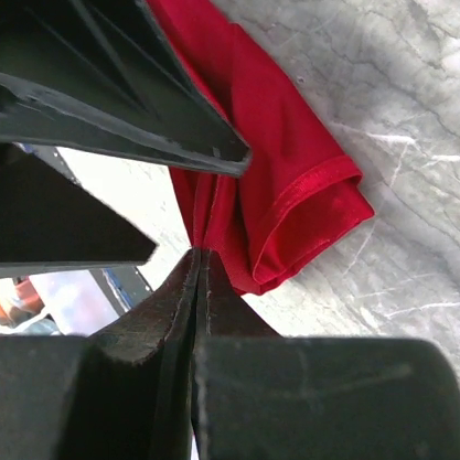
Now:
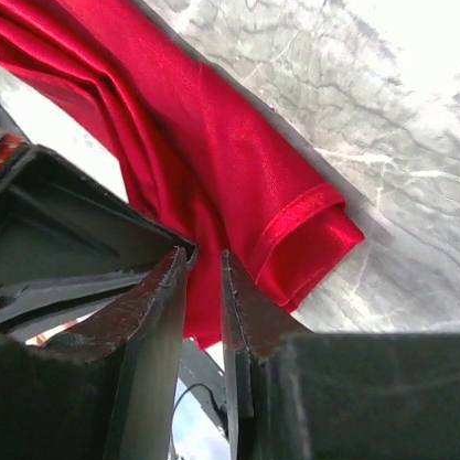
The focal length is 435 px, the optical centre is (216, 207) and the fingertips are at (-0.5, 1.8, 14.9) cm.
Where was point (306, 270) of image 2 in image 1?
[307, 242]
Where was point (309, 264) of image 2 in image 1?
[312, 236]
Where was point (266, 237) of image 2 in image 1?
[276, 206]
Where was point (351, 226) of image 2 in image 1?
[361, 202]
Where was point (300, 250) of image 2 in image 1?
[306, 221]
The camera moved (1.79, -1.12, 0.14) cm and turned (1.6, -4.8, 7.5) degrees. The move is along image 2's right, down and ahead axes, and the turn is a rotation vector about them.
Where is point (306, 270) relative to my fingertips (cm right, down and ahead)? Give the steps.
Match in image 1: (307, 242)
Lens distortion: small
Corrected for the turn = (307, 242) rotated by (-1.6, 4.8, -7.5) degrees = (351, 240)
Disparity in x = 351 - 306 = 45 px
Pixels from centre = 351 - 216 = 135 px
Depth = (focal length · move right - pixels from centre · move ahead) / disparity = (435 · 1.79 - 135 · 0.14) / 45 = (778.65 - 18.9) / 45 = 759.75 / 45 = 16.9 cm
Right of the camera = (x - centre x) · depth / focal length = (306 - 216) · 16.9 / 435 = 3.5 cm
Down from the camera = (y - centre y) · depth / focal length = (270 - 207) · 16.9 / 435 = 2.4 cm
Offset = (right, down, depth) - fingertips = (3.5, 2.4, 16.9) - (-0.5, 1.8, 14.9) = (4.0, 0.6, 2.0) cm
Between the fingers? no
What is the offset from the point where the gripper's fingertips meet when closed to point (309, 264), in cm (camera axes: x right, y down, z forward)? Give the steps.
Match in image 1: (312, 236)
Lens distortion: small
Corrected for the turn = (312, 236) rotated by (-1.6, 4.8, -7.5) degrees = (355, 233)
Disparity in x = 355 - 309 = 46 px
Pixels from centre = 355 - 216 = 139 px
Depth = (focal length · move right - pixels from centre · move ahead) / disparity = (435 · 1.79 - 139 · 0.14) / 46 = (778.65 - 19.46) / 46 = 759.19 / 46 = 16.5 cm
Right of the camera = (x - centre x) · depth / focal length = (309 - 216) · 16.5 / 435 = 3.5 cm
Down from the camera = (y - centre y) · depth / focal length = (264 - 207) · 16.5 / 435 = 2.2 cm
Offset = (right, down, depth) - fingertips = (3.5, 2.2, 16.5) - (-0.5, 1.8, 14.9) = (4.0, 0.4, 1.6) cm
Between the fingers? maybe
